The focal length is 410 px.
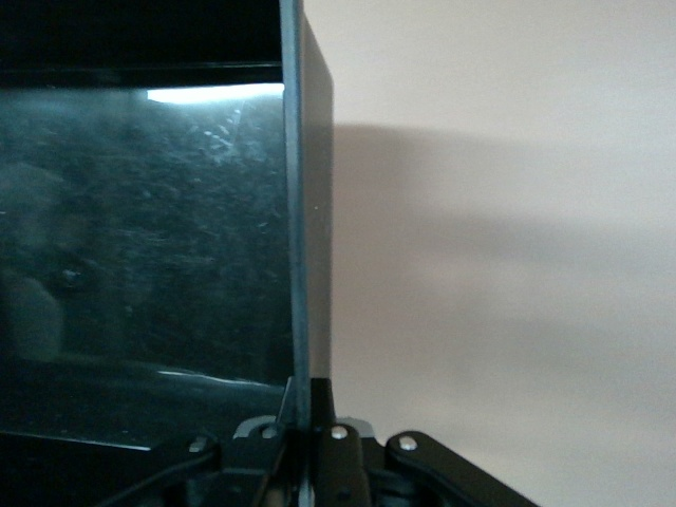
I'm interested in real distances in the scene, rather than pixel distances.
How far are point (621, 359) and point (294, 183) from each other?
0.329 metres

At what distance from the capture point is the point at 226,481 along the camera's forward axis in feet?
0.300

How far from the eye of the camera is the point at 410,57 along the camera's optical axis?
0.283 meters

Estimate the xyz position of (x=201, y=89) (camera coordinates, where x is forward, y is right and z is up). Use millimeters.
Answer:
(202, -69, 82)

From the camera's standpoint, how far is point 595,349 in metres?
0.318

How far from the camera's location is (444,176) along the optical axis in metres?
0.300

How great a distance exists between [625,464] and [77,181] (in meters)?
0.454

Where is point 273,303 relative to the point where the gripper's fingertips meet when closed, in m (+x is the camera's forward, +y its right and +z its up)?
(0.062, -0.026, 0.033)

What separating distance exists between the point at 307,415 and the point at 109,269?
6.59 inches

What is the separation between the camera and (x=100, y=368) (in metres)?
0.247

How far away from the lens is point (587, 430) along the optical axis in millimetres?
335

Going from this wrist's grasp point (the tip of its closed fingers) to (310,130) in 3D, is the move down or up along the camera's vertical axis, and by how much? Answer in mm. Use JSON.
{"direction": "up", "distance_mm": 96}

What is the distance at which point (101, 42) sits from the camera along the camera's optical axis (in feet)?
0.590

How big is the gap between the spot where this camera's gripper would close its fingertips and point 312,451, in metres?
0.048

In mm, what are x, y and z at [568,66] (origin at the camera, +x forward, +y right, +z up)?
(274, 154, 128)

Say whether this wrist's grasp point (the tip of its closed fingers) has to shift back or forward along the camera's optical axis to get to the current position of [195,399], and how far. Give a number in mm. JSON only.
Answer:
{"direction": "forward", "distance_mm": 76}

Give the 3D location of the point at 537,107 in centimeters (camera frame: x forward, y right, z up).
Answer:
(28.2, 13.7, 10.3)

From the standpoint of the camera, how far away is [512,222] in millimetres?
302

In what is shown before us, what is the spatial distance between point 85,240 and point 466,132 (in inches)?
10.04

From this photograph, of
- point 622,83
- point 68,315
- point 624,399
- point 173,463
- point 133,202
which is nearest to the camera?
point 173,463

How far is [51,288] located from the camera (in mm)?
240

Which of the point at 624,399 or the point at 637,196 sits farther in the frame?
the point at 624,399

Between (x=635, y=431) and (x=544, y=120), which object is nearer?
(x=544, y=120)

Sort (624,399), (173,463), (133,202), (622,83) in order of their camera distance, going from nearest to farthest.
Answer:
1. (173,463)
2. (133,202)
3. (622,83)
4. (624,399)

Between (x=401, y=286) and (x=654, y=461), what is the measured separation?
256 mm

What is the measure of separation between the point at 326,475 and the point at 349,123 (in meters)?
0.252

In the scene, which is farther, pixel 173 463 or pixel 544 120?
pixel 544 120
